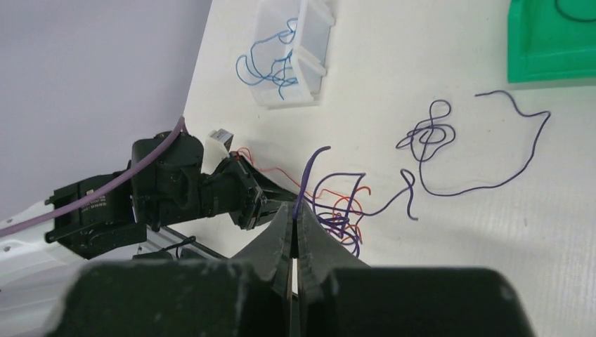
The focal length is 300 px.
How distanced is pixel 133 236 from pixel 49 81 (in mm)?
491

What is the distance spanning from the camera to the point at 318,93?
0.497 metres

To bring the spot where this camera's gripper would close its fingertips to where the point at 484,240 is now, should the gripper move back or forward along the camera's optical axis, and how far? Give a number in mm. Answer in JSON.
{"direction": "forward", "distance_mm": 165}

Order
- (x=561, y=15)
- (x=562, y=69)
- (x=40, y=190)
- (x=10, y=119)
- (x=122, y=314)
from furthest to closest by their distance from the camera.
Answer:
(x=40, y=190), (x=10, y=119), (x=561, y=15), (x=562, y=69), (x=122, y=314)

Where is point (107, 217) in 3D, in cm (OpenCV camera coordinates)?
(-19.9, 4.8, 31.4)

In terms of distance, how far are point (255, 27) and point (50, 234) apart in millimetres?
412

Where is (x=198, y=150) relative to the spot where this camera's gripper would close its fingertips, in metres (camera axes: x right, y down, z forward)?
(-0.109, -0.041, 0.185)

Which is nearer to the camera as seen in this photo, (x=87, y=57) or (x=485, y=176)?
(x=485, y=176)

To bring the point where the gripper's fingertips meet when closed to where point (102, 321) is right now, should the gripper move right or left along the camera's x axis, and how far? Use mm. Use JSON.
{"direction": "left", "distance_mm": 18}

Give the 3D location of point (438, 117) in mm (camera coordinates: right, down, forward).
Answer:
(165, -64, 358)

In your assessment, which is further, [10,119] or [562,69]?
[10,119]

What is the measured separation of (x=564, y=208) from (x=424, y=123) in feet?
0.535

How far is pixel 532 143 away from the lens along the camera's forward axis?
0.305 meters

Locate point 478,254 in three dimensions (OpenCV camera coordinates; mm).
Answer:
(189, 87, 316)

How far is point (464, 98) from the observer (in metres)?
0.354

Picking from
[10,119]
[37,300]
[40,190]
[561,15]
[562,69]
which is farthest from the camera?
[40,190]

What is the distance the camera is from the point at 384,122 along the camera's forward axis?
0.413m

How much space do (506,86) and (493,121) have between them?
41 millimetres

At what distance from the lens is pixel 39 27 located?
0.589 meters

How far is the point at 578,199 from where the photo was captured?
275mm

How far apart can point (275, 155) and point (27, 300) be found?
38.9 cm

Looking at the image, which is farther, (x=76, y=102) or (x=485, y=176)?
(x=76, y=102)

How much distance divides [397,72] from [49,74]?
2.201ft

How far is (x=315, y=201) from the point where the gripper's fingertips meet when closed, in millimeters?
313

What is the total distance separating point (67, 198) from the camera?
1.057 feet

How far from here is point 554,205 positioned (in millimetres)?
285

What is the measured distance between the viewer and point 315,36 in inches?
18.49
